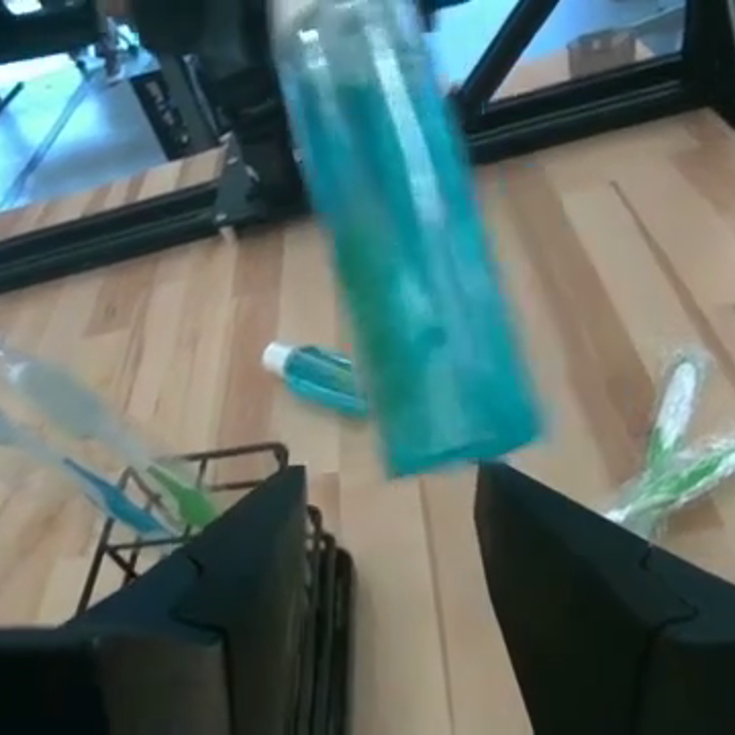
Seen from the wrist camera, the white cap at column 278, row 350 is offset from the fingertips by two inches left.
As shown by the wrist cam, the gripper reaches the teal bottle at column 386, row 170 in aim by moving up.
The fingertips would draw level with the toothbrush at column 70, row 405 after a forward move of three inches.
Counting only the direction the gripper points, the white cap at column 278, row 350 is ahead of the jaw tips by twelve inches.
